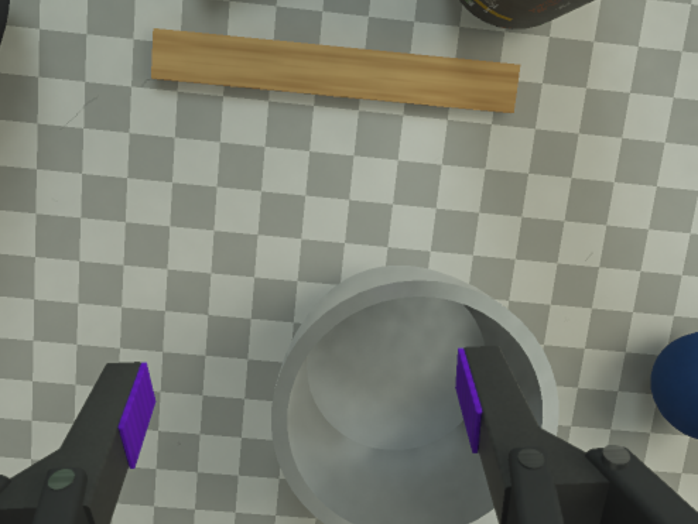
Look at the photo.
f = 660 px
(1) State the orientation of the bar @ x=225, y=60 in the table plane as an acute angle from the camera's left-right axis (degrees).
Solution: about 5 deg
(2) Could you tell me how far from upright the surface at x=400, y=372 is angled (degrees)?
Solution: about 90 deg
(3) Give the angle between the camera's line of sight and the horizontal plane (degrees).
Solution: about 78 deg
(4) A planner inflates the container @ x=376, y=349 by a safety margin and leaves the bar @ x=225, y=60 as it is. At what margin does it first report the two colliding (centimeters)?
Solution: about 5.7cm
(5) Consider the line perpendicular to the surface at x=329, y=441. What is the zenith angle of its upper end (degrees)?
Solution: about 81 deg
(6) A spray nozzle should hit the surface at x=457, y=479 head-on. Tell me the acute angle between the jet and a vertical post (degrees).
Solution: about 84 deg
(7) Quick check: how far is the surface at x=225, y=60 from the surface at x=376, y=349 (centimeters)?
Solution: about 11.9cm
